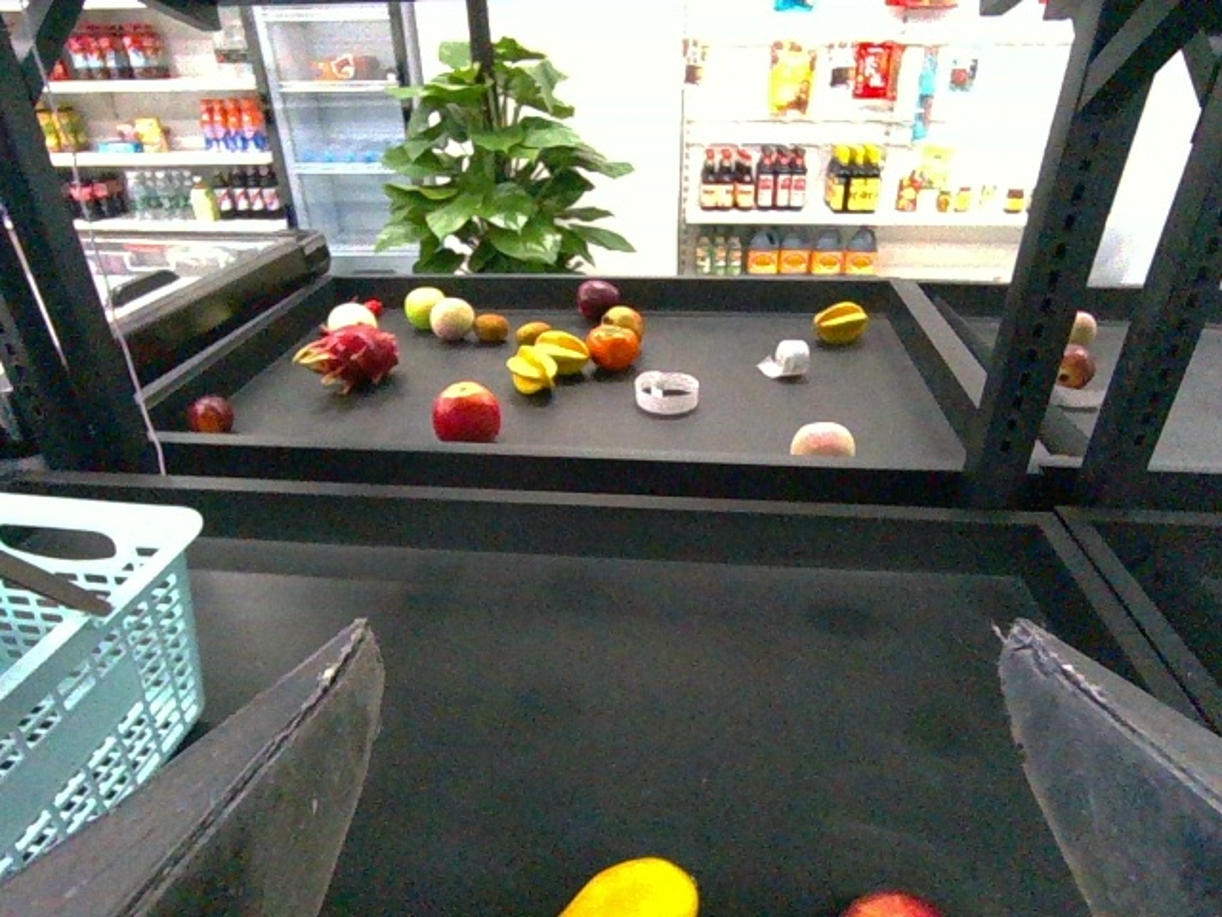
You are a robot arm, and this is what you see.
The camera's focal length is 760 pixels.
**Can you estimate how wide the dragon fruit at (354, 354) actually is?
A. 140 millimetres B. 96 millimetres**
A. 140 millimetres

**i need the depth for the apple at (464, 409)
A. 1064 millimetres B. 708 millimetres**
A. 1064 millimetres

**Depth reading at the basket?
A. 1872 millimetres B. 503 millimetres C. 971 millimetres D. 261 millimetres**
B. 503 millimetres

